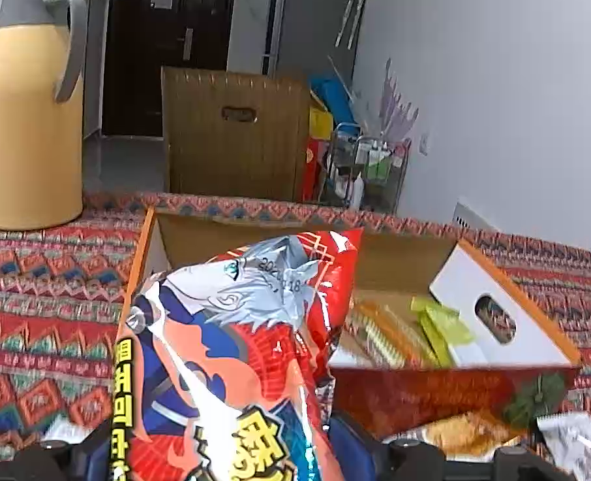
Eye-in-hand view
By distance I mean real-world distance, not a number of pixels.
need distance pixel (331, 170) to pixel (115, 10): Just about 3.31 m.
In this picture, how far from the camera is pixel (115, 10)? Its depth is about 4.21 m.
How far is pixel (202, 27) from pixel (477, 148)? ~3.67 m
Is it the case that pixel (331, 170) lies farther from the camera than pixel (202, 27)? nope
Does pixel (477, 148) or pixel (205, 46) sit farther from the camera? It would be pixel (205, 46).
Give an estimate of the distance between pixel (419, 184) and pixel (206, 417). Straight line: 2.05 m.
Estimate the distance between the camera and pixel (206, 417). 0.11 m or so.
